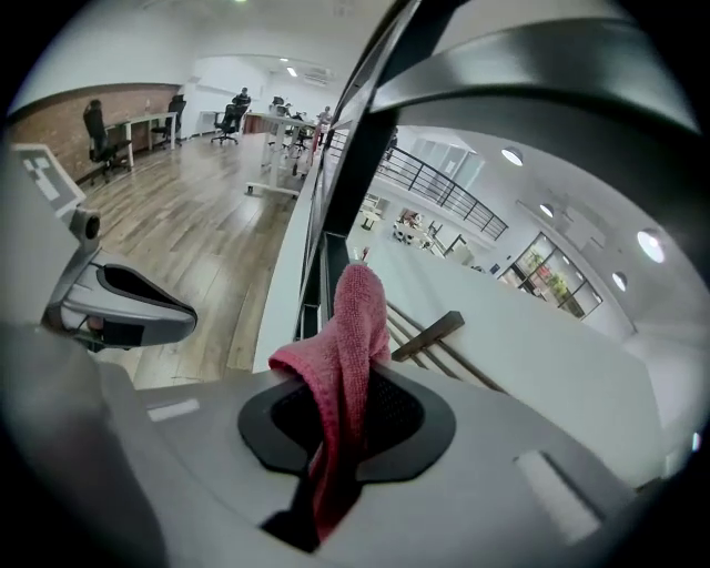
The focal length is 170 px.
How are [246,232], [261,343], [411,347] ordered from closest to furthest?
1. [261,343]
2. [246,232]
3. [411,347]

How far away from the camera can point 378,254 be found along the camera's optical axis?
3079 mm

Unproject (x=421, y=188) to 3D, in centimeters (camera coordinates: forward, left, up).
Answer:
(447.4, -205.4, 272.8)

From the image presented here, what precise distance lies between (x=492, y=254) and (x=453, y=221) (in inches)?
107.98

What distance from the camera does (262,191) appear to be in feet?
4.961

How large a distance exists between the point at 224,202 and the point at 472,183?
603.0 cm

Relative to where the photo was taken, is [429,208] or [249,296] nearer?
[249,296]

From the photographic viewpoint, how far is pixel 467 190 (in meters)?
4.237

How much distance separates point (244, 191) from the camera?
1.434 meters

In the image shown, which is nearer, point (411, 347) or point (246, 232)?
point (246, 232)

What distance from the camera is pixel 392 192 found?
12.879 feet

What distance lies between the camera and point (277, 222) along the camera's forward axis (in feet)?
3.931

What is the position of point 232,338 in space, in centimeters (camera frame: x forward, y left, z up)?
(58.3, 49.7, -25.0)

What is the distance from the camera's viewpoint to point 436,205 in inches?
169.36

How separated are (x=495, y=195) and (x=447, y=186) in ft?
6.850

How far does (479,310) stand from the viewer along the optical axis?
3.958 feet

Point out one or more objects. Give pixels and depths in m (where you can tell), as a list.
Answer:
- post (356, 168): 0.163 m
- cloth (345, 367)

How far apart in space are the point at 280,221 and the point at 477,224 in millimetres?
6524
